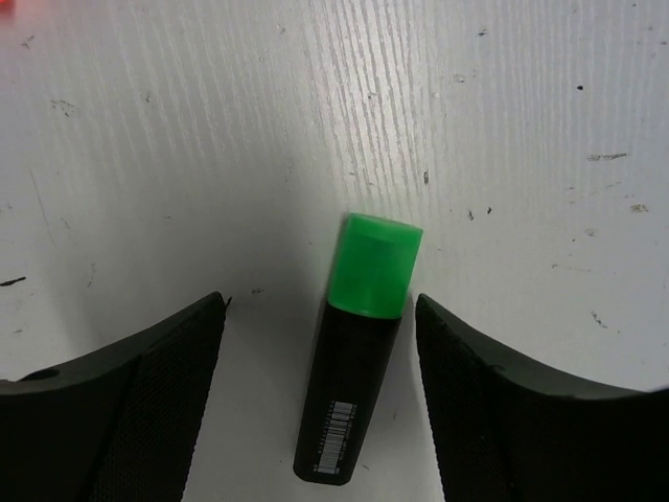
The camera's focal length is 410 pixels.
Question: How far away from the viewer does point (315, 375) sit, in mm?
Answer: Looks like 149 mm.

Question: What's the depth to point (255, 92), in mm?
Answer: Depth: 136 mm.

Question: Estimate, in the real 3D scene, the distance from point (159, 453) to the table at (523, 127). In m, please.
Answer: Somewhere around 0.151 m.

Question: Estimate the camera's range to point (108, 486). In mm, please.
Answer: It's 77 mm away.

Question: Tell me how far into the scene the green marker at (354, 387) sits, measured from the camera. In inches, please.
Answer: Looks like 5.8 in.

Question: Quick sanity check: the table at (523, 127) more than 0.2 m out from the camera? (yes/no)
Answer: No.

